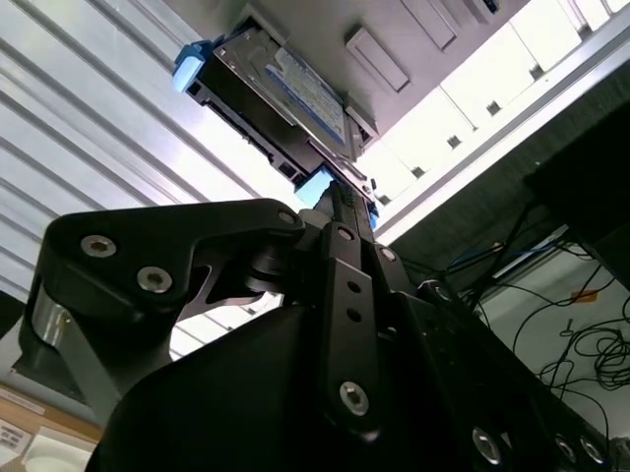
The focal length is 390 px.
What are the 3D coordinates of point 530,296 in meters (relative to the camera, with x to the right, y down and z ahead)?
(0.727, 0.211, 1.300)

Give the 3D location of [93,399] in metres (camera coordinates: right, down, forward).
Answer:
(-0.039, 0.030, 0.068)

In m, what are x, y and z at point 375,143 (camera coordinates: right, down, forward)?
(0.053, -0.079, 0.337)

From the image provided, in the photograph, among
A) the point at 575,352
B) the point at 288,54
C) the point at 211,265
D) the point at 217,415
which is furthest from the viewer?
the point at 575,352

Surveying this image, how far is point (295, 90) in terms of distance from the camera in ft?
0.694

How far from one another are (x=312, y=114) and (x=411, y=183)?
0.179 meters

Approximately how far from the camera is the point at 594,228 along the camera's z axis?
3.208ft

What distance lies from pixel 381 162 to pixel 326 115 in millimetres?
133

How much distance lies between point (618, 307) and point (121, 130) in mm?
1600

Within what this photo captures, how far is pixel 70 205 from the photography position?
0.375 metres

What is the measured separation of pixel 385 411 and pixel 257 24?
0.255 meters

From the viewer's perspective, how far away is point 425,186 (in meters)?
0.359

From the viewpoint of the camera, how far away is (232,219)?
10.1 cm

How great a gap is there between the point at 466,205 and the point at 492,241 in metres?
0.184

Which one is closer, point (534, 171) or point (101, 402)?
point (101, 402)

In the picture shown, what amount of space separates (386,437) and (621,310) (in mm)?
1655

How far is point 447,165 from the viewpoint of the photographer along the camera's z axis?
34.8 cm

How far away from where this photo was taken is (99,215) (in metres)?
0.081

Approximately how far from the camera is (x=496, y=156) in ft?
1.115

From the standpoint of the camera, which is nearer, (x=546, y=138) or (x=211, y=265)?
(x=211, y=265)

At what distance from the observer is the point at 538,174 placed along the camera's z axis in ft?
3.907

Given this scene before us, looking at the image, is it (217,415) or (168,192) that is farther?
(168,192)

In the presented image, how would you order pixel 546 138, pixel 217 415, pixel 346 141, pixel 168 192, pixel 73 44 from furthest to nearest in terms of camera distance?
1. pixel 546 138
2. pixel 168 192
3. pixel 73 44
4. pixel 346 141
5. pixel 217 415
